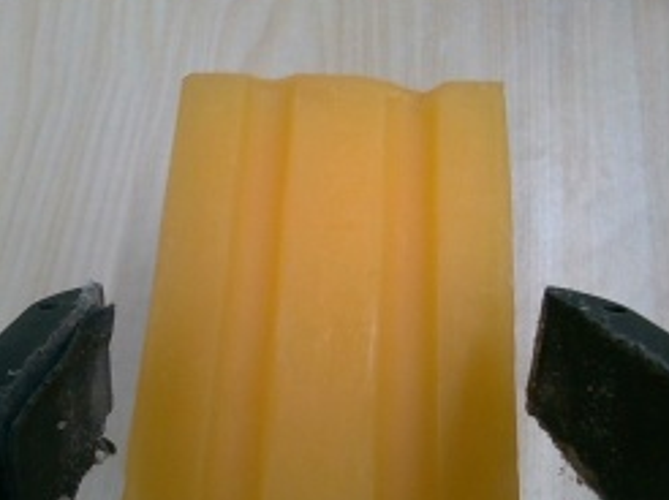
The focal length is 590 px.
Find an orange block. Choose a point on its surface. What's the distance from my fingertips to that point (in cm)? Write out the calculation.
Where the fingertips would meet: at (319, 324), depth ≈ 11.4 cm
Orange block: at (333, 338), depth ≈ 11.0 cm
Ahead = object depth - fingertip depth = 11.0 - 11.4 = -0.4 cm
Right of the fingertips ≈ 0.2 cm
Down from the fingertips ≈ 0.2 cm
Distance = √(ahead² + right² + down²) = √((-0.4)² + 0.2² + 0.2²) = 0.5 cm
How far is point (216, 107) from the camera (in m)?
0.128
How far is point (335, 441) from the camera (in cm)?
10.5
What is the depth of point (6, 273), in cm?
21.4
